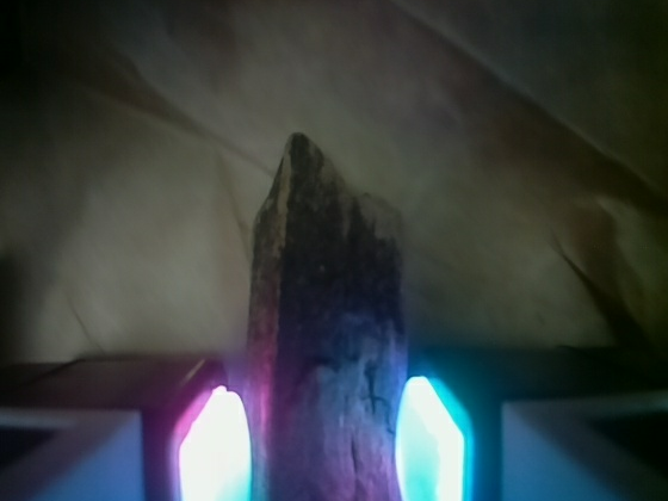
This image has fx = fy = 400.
Tell me the distance between the camera and the point at (x=105, y=92). Answer in m. Round it. Answer: 0.06 m
Please report the distance between the lens and the point at (x=452, y=152). Answer in m. Round it. Answer: 0.07 m
What's the range from the camera to the point at (x=507, y=285) in m? Round it. Answer: 0.07 m
What's the camera depth reading for the point at (x=67, y=284) in m? Round it. Answer: 0.06 m
What's the distance to the point at (x=86, y=165) from the camera position in m? Round it. Answer: 0.06 m
Report the point-to-point distance between the point at (x=67, y=284) and the point at (x=507, y=285). Answer in m. Round it. Answer: 0.07 m
Estimate the distance from the camera to the point at (x=550, y=338). Answer in m. Round it. Answer: 0.07 m
